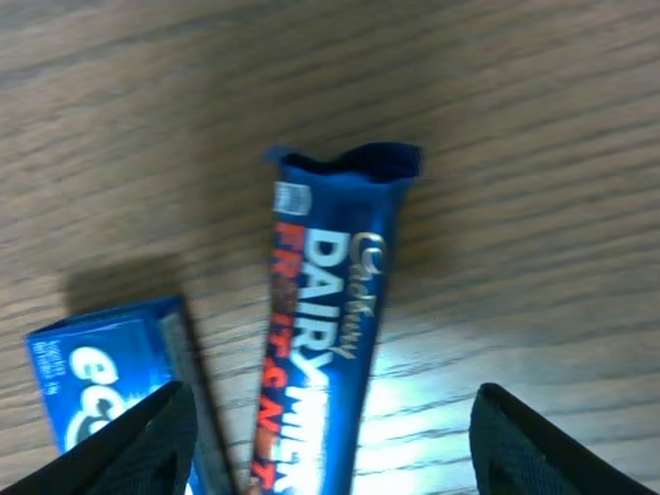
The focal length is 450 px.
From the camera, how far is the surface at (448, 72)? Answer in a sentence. The camera sees the surface at (448, 72) at a depth of 12.0 centimeters.
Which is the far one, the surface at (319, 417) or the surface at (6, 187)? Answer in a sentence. Given the surface at (319, 417) and the surface at (6, 187), the farther one from the lens is the surface at (6, 187).
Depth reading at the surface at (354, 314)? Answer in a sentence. From the lens, the surface at (354, 314) is about 11.1 centimeters away.
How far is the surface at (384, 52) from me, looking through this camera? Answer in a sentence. Relative to the camera, the surface at (384, 52) sits at a depth of 12.1 centimeters.
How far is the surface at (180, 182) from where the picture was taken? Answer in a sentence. The distance between the lens and the surface at (180, 182) is 13.1 centimeters.
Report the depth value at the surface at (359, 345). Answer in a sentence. The depth of the surface at (359, 345) is 11.3 centimeters.
